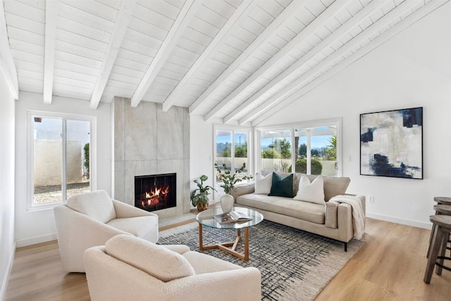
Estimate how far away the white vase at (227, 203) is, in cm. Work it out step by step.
Opposite edges: (226, 193), (226, 213)
True size ≈ 27.0 cm
Apparent size = 213 - 193 = 20 px
Focal length ≈ 220 px
Distance = focal length · true size / apparent size = 220 · 27.0 / 20 = 297.0 cm
